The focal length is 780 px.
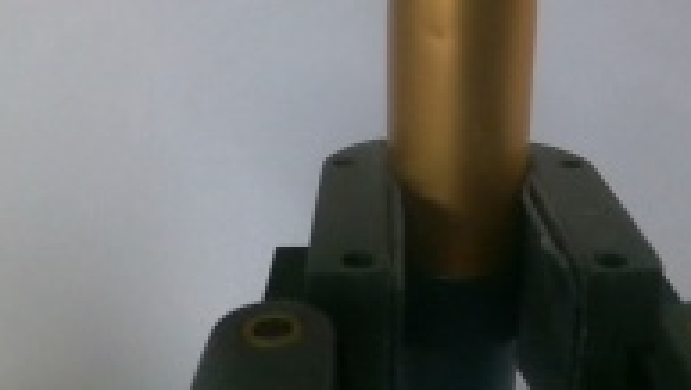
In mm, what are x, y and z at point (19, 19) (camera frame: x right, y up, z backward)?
(-104, 56, -250)

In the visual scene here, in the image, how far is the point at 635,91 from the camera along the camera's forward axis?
7.26 inches

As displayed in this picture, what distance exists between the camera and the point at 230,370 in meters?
0.064

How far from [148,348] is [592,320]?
0.474ft

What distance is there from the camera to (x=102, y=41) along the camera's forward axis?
23.7 cm

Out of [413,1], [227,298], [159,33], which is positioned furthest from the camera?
[159,33]

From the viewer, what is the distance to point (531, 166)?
0.084 m

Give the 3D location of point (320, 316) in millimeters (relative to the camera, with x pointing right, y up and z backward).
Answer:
(-2, -11, -70)

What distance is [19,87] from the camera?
23.9cm

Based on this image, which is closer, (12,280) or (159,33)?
(12,280)

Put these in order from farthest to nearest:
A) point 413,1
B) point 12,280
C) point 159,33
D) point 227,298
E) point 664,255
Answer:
point 159,33 → point 12,280 → point 227,298 → point 664,255 → point 413,1

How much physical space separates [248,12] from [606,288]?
0.584 ft

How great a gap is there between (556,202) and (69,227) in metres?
0.166

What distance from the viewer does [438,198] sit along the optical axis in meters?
0.078

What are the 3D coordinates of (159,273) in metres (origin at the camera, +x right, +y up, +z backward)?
(-0.047, -0.020, -0.200)

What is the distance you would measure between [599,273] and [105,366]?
154mm

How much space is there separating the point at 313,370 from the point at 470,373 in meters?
0.027

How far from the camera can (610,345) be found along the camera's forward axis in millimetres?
69

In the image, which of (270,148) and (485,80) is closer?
(485,80)

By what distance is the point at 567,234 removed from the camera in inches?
2.85

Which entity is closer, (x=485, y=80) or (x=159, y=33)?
(x=485, y=80)

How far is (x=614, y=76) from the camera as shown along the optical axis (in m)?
0.187

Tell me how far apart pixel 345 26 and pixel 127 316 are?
3.77 inches
